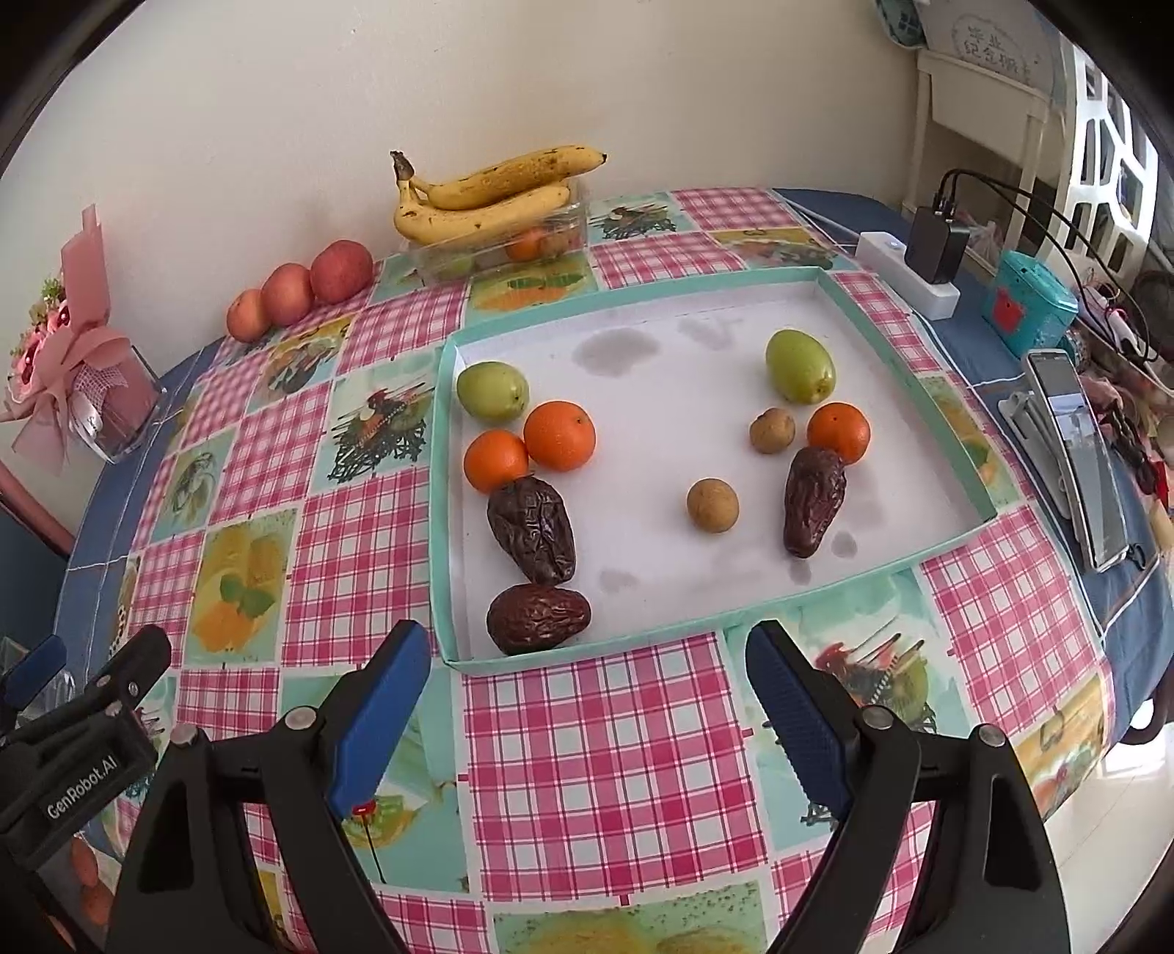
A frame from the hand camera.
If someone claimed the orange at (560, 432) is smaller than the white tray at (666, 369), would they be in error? No
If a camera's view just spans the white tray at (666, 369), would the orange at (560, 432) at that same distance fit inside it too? Yes
